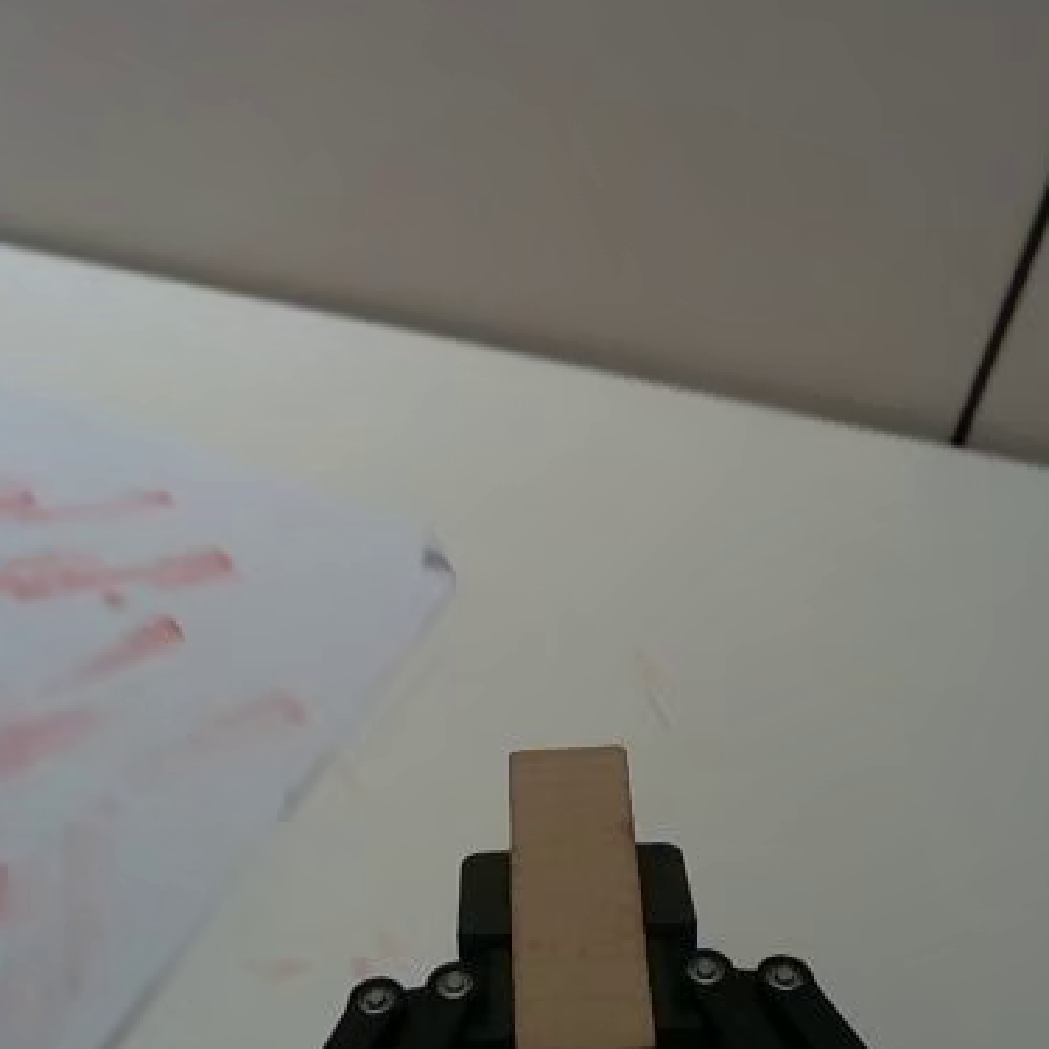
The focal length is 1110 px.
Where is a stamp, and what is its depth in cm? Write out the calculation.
Pixel: (574, 893)
Edge pixels: (510, 931), (644, 924)
Apparent size = sqrt((644 - 510)^2 + (931 - 924)^2) = 134 px
True size ≈ 1.8 cm
Depth = focal length * true size / apparent size = 1110 * 1.8 / 134 = 14.9 cm
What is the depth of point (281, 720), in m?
0.27
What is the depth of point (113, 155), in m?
0.39
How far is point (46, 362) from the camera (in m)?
0.37
